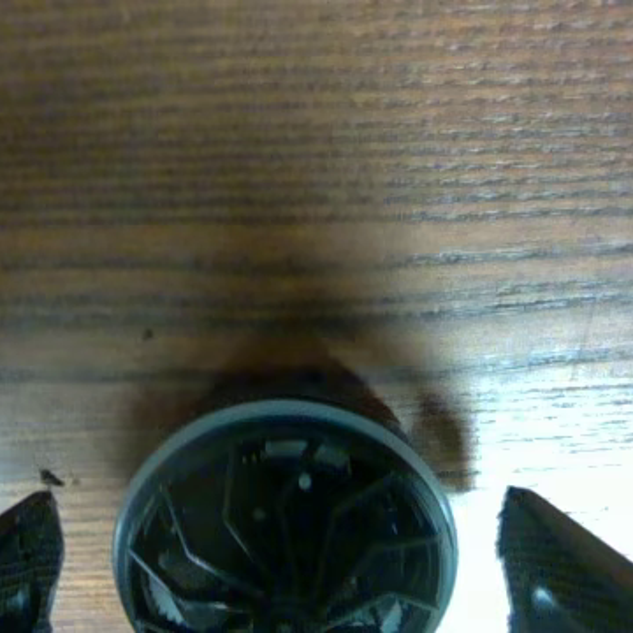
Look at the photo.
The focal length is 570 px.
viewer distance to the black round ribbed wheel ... 8.5 cm
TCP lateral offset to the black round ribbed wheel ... 0.3 cm right
